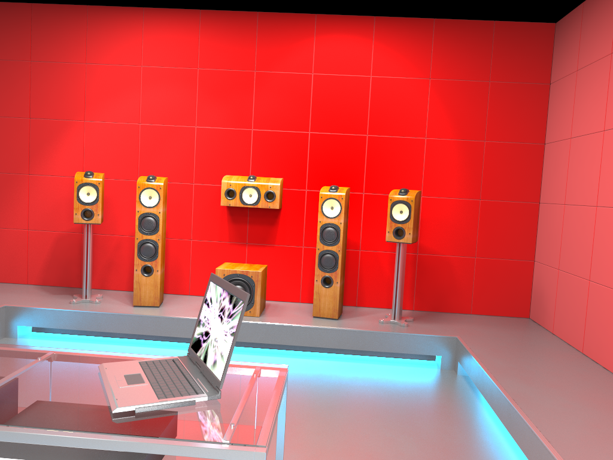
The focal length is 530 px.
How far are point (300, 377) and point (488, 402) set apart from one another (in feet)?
3.98

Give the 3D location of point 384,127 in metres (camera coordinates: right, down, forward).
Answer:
(0.67, -0.88, 4.56)

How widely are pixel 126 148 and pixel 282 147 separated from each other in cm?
138

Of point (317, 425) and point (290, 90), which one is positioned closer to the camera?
point (317, 425)

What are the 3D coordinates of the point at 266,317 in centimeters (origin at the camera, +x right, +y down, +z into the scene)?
(-31, 68, 414)

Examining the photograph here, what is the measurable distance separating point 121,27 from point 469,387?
404 cm

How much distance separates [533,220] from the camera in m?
4.55

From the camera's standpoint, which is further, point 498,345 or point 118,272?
point 118,272

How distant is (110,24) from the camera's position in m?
4.63

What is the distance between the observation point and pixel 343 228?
13.6ft

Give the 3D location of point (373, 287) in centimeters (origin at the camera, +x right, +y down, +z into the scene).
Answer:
(59, 51, 467)

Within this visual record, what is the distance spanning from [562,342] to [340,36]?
3.00m

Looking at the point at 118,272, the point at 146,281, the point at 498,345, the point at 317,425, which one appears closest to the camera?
the point at 317,425

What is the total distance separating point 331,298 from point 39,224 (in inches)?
108

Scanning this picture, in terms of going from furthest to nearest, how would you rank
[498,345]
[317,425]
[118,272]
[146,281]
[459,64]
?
[118,272]
[459,64]
[146,281]
[498,345]
[317,425]

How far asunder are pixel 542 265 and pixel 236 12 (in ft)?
11.0

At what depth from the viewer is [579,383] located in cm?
301

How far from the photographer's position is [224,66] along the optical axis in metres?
4.60

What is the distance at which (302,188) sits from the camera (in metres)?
4.64

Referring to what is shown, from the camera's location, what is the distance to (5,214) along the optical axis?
4811 mm

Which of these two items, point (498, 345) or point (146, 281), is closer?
point (498, 345)

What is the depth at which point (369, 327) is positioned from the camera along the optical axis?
400 cm

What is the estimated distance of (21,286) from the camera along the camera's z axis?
4.75m
